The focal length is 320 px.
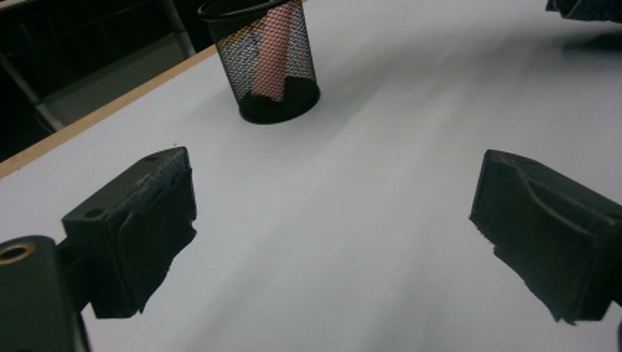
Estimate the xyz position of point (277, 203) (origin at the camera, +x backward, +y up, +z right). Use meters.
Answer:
(-0.219, -0.019, -0.023)

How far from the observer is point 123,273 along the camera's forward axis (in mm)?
66

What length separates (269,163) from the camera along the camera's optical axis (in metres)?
0.254

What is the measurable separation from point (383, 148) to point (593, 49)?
9.23 inches

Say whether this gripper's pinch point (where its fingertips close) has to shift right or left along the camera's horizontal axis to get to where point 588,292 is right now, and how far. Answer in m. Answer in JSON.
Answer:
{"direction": "right", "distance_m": 0.044}

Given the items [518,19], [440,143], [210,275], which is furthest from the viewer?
[518,19]

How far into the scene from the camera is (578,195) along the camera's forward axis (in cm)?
6.5

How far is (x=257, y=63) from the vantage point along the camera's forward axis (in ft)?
0.866

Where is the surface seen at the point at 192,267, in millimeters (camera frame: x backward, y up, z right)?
(-192, -55, -71)

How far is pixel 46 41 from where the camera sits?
4.581 ft

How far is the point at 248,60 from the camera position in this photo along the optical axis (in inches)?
10.33

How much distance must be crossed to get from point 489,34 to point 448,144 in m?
0.209

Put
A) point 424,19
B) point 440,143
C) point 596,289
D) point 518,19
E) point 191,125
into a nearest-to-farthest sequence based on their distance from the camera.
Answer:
point 596,289, point 440,143, point 191,125, point 518,19, point 424,19

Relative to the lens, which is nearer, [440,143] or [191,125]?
[440,143]

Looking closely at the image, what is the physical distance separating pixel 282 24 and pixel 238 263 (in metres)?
0.182

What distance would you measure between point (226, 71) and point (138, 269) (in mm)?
241

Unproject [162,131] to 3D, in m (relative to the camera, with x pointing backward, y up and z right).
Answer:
(-0.327, 0.046, -0.154)

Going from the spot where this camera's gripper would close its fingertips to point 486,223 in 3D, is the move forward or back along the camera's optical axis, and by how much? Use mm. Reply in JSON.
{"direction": "back", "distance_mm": 24}

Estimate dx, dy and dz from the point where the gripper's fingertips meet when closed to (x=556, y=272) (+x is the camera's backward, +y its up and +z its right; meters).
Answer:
(0.045, -0.018, 0.042)

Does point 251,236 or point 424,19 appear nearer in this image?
point 251,236

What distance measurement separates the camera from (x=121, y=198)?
6.8cm

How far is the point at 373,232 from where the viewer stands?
187mm

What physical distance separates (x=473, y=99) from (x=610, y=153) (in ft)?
0.329

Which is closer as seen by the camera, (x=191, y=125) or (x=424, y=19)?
(x=191, y=125)

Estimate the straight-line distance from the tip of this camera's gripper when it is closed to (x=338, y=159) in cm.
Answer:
13.2

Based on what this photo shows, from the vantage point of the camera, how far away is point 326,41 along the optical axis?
426 mm

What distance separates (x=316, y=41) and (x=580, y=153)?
331 mm
